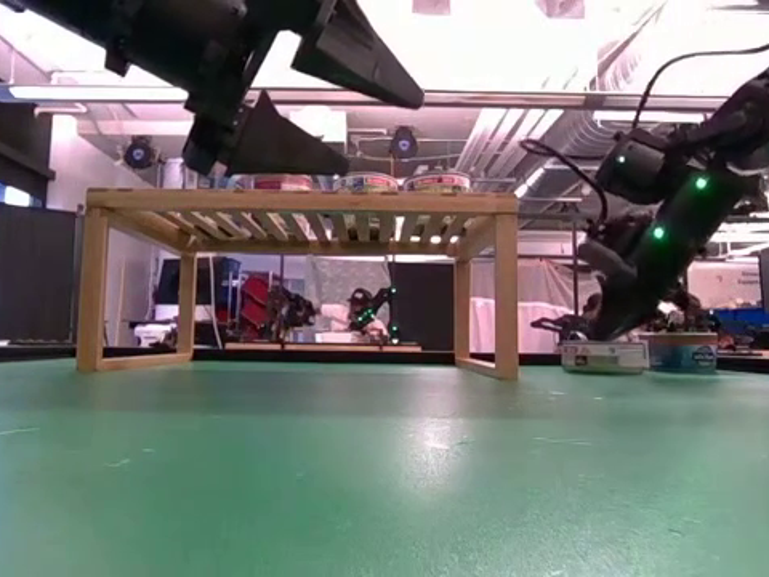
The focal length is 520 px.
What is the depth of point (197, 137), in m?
0.316
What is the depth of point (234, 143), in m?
0.323
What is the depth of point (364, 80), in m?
0.249
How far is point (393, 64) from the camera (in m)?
0.264
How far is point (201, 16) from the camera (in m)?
0.244
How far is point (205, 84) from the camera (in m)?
0.261
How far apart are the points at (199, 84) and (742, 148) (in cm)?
47.6
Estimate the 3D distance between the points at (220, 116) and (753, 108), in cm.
47.2
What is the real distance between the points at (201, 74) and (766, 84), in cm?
50.3
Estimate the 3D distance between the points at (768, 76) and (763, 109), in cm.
3.7
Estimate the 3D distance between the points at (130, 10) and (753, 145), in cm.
51.0
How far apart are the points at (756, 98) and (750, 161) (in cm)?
5.7
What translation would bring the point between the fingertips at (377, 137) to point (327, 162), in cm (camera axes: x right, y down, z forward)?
-3.2, 0.9, 2.7
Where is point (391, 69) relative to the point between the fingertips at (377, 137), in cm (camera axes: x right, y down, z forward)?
0.7, -1.9, -5.1
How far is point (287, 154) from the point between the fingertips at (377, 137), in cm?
6.0
